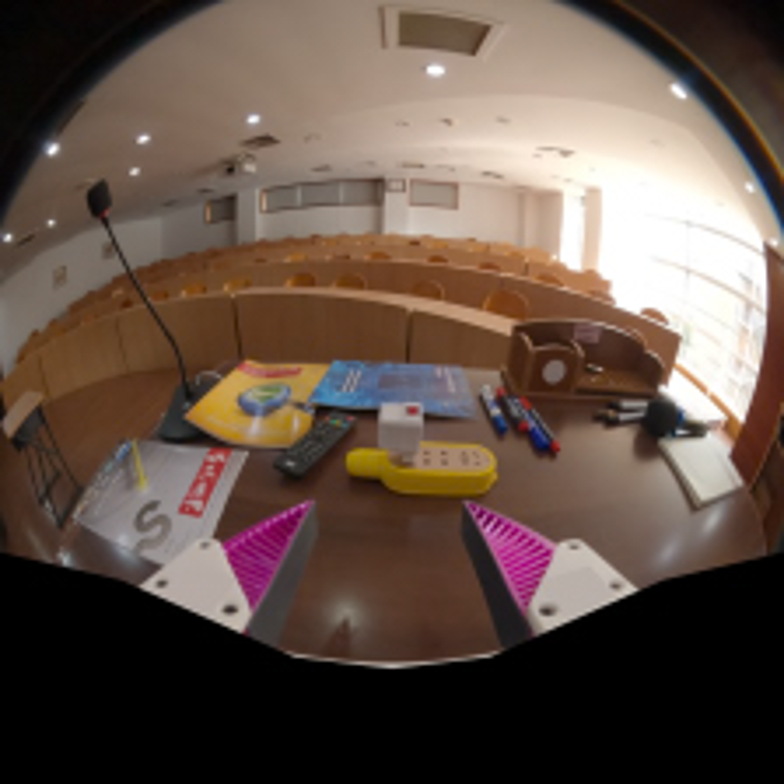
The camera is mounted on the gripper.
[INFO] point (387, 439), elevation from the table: 7 cm
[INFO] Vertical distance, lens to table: 27 cm
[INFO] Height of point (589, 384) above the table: 4 cm
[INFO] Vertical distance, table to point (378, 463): 3 cm
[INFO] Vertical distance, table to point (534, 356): 9 cm
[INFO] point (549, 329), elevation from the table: 12 cm
